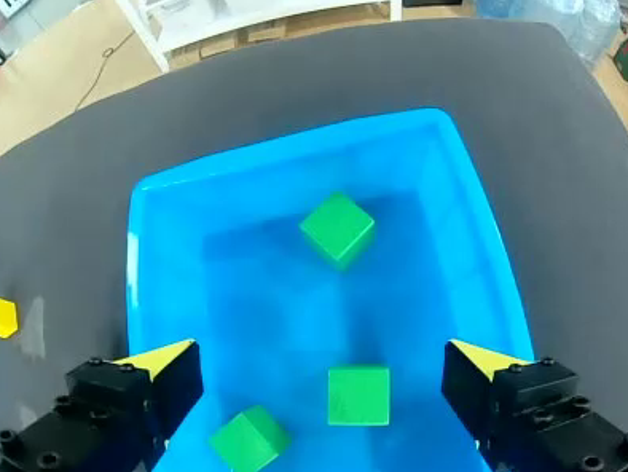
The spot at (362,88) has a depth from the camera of 25.2 cm.
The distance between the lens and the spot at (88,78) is 158.3 cm.
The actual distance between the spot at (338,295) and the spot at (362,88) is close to 16.5 cm.
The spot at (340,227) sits 17.9 cm from the camera.
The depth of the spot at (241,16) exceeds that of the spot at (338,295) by 99.0 cm.
